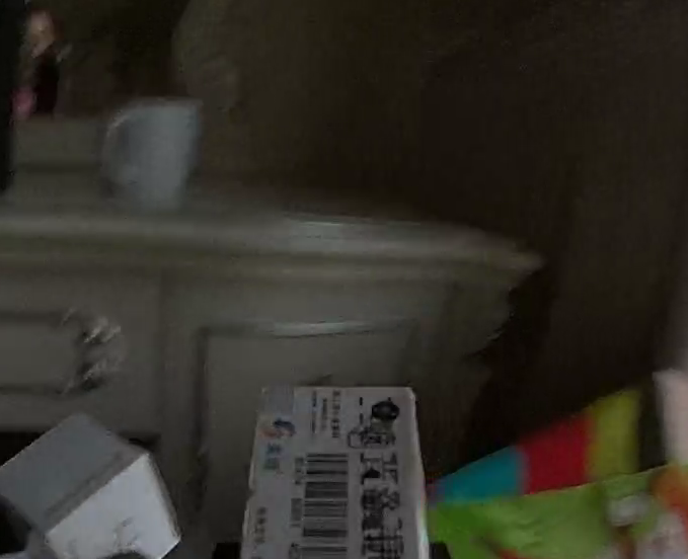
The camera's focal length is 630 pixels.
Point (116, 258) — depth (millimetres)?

Depth: 464 millimetres.

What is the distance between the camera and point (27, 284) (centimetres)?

Roughly 45.8 centimetres from the viewpoint.

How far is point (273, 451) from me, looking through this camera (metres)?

Its depth is about 0.112 metres.

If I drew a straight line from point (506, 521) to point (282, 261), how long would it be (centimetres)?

approx 26.3 centimetres

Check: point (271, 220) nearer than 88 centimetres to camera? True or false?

true

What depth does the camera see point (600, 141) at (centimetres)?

It's about 57.7 centimetres away.

